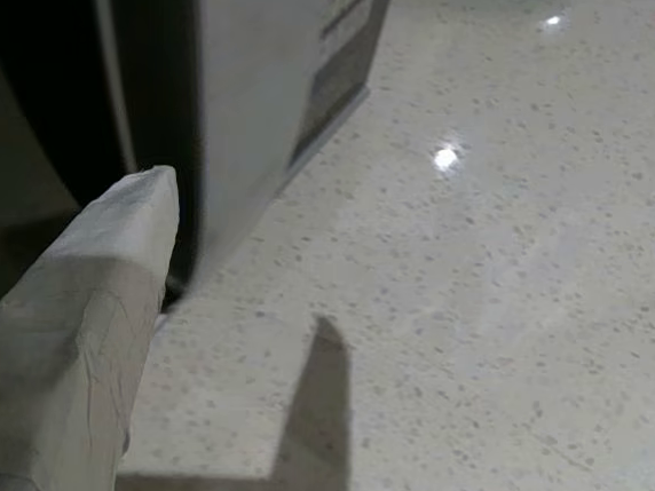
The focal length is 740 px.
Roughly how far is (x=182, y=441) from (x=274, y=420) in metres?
0.03

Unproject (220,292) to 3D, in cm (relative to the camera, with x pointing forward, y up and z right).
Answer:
(28.3, -1.8, -4.1)

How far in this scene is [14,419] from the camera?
7.6cm

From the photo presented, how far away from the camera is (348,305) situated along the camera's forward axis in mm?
288

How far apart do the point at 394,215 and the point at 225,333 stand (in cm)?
8.7

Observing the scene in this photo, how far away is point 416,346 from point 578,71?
0.17m

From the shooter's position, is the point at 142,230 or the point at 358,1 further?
the point at 358,1

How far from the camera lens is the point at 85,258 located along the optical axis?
0.324 feet

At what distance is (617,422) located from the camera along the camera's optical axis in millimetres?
277

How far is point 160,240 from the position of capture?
0.378 ft

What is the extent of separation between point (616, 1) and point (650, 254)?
152mm

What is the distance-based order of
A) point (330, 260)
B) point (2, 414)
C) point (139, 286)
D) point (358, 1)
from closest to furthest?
1. point (2, 414)
2. point (139, 286)
3. point (358, 1)
4. point (330, 260)

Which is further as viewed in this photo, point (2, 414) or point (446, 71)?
point (446, 71)

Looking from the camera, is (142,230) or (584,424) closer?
(142,230)

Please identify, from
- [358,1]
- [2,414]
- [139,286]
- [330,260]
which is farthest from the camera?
[330,260]

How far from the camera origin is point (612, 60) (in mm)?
366

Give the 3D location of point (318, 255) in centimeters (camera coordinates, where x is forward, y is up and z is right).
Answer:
(29.7, -0.4, -0.4)

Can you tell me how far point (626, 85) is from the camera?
0.36 m

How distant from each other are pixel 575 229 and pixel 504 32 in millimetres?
113

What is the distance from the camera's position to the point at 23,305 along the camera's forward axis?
9.0cm

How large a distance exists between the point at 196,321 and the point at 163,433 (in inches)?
1.68

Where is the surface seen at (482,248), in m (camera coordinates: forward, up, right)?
(0.307, -0.002, 0.065)

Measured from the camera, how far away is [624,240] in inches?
12.49
